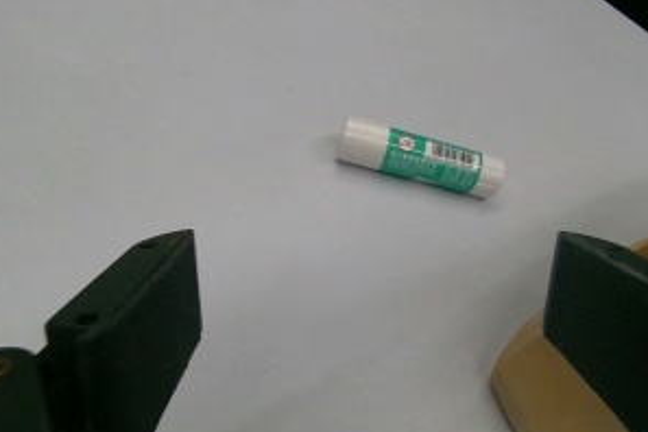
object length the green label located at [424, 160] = 54 millimetres
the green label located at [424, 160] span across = 23 millimetres
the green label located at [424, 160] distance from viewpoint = 268 millimetres
